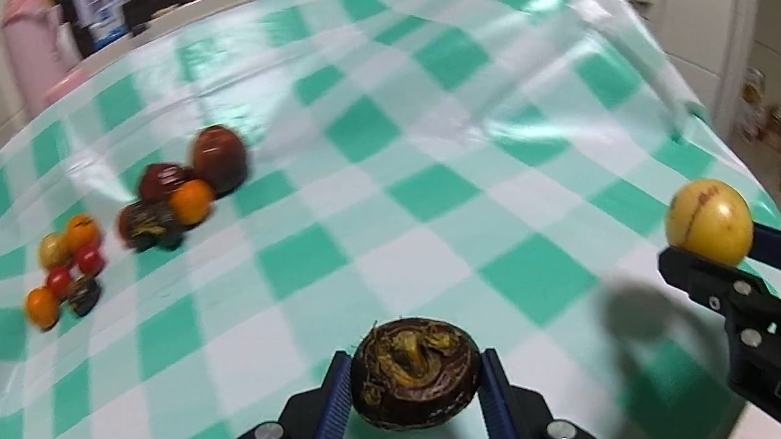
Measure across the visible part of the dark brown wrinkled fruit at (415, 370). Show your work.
Actual span ≈ 3.5 cm
Opposite edges: (415, 318), (415, 428)
Apparent span = 428 - 318 = 110 px
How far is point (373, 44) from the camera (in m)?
0.381
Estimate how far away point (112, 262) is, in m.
0.286
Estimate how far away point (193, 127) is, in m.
0.342
